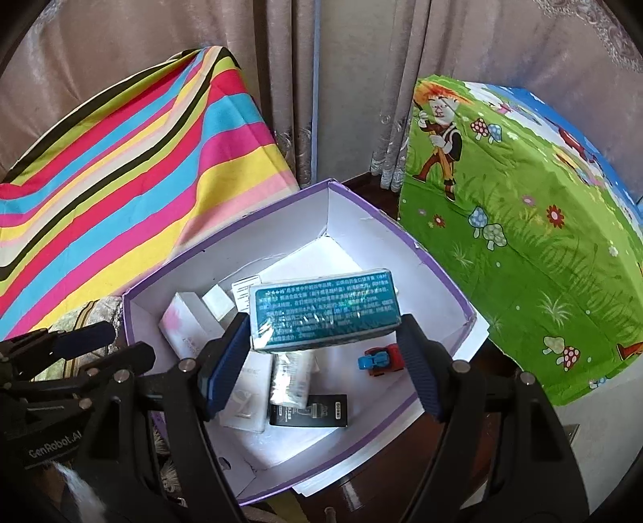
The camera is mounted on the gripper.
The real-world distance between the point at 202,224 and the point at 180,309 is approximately 10.5 cm.
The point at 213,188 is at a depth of 25.2 cm.
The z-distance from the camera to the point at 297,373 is 22.3 cm.
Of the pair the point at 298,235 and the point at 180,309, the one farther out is the point at 298,235.
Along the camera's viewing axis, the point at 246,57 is 45.4 cm out.
